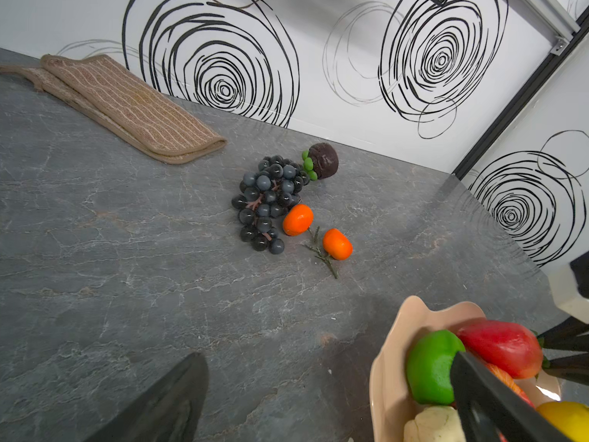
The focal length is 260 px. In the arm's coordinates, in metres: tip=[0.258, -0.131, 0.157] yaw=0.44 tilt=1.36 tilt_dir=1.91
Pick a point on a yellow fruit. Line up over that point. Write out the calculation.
Yellow fruit: pixel (577, 419)
Where the gripper would land: below the image
Gap right in the image ≈ 0.251 m
Gap up in the image ≈ 0.019 m
Image right, in the arm's axes = (cos(yaw), sin(yaw)) = (cos(0.44), sin(0.44)) = (0.905, 0.426)
Image up, in the arm's axes = (-sin(yaw), cos(yaw)) = (-0.426, 0.905)
Move = gap right × image right + gap up × image up = 0.251 × (0.905, 0.426) + 0.019 × (-0.426, 0.905) = (0.219, 0.124) m
Target = tip + move = (0.258, -0.131) + (0.219, 0.124) = (0.477, -0.007) m
Distance to move = √(0.219² + 0.124²) = 0.252 m
Already lined up (within 0.02 m)? 0.252 ≥ 0.02, so no
